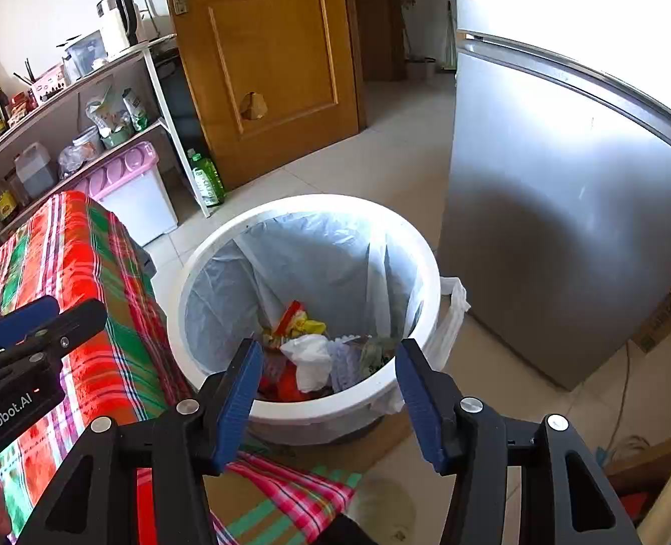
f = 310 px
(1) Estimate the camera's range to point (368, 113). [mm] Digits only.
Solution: 1745
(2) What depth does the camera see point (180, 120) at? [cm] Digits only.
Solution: 104.8
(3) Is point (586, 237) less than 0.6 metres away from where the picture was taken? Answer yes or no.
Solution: yes
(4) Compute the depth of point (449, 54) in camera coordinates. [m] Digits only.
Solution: 2.666
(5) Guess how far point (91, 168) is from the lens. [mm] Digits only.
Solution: 932
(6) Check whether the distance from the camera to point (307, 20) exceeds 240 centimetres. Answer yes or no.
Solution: no
